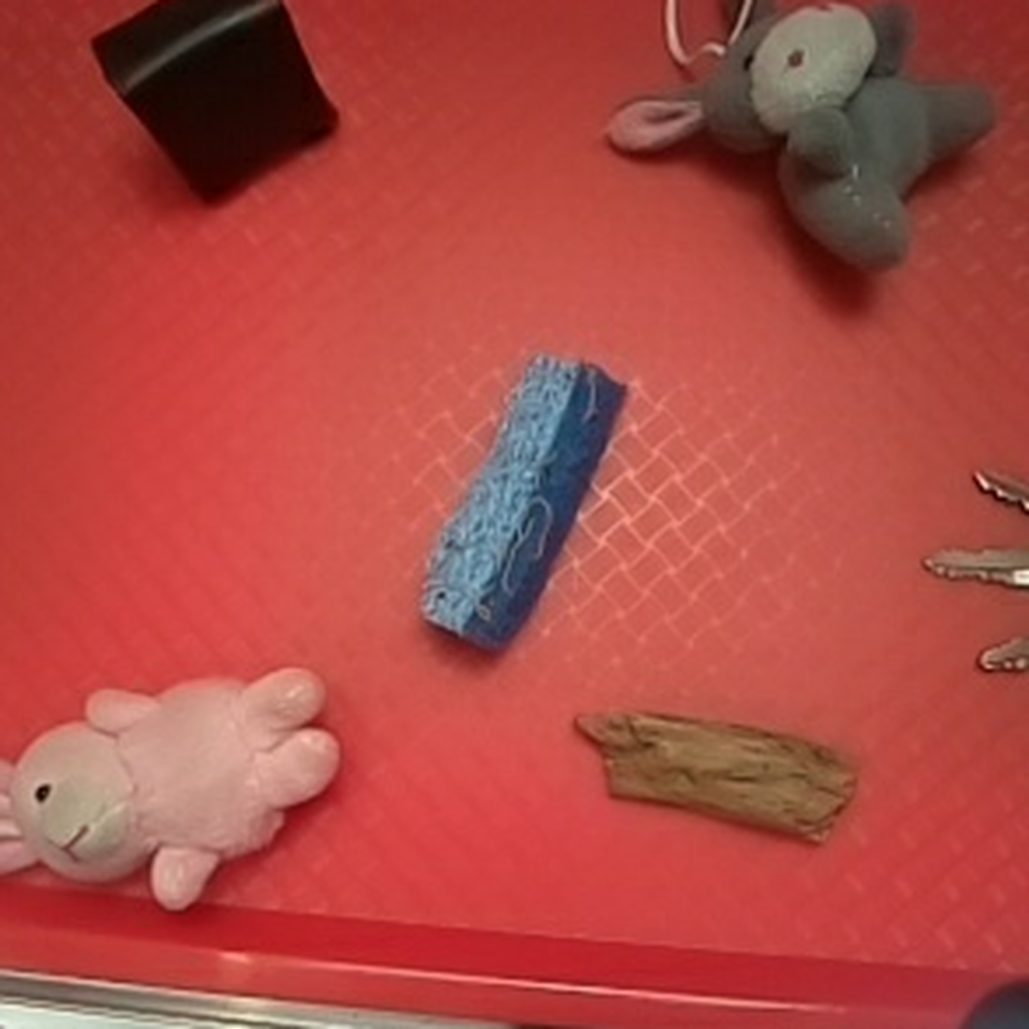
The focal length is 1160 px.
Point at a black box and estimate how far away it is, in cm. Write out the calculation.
Position in the image: (215, 71)
Opposite edges: (144, 128), (295, 34)
Size in the image = √((295 − 144)² + (128 − 34)²) = 178 px
Actual size ≈ 4.2 cm
Depth = focal length × actual size / size in the image = 1160 × 4.2 / 178 = 27.4 cm
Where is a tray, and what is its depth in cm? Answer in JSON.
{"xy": [208, 488], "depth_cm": 29.2}
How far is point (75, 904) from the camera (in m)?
0.28
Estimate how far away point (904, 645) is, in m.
0.28
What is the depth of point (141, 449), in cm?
29.4
